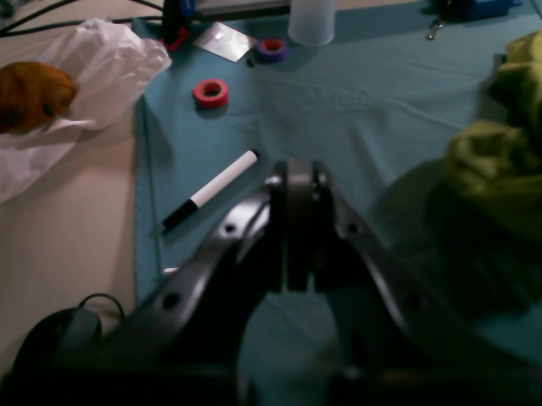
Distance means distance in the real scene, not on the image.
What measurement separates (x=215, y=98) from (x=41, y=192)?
9.64 inches

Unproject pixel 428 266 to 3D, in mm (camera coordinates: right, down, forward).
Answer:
(170, 69, 316)

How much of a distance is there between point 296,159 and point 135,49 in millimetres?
242

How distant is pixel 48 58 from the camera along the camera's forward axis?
0.458 m

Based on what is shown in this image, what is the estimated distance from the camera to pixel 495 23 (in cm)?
55.5

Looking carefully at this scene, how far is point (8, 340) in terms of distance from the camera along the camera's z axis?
1.004 ft

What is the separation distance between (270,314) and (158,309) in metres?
0.256

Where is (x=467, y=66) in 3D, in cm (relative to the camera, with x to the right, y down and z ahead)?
(33.2, -23.1, 49.0)

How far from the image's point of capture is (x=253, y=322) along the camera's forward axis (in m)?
0.301

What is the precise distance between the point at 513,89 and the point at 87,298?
24.71 inches

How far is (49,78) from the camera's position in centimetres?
39.1

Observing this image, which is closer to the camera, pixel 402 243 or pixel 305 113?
pixel 402 243

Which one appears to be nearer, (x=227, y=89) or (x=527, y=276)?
(x=527, y=276)

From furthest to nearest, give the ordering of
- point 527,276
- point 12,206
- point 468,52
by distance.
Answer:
point 468,52
point 12,206
point 527,276

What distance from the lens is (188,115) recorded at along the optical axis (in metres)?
0.450

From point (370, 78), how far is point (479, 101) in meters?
0.171

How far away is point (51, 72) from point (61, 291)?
266mm

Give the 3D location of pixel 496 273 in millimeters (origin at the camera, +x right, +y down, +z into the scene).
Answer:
(243, 76, 307)

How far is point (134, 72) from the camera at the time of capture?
15.67 inches

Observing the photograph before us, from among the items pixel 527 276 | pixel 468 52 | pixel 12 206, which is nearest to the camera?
pixel 527 276

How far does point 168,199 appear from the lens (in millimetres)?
378

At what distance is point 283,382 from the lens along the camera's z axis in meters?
0.271

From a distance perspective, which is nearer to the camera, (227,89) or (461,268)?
(461,268)
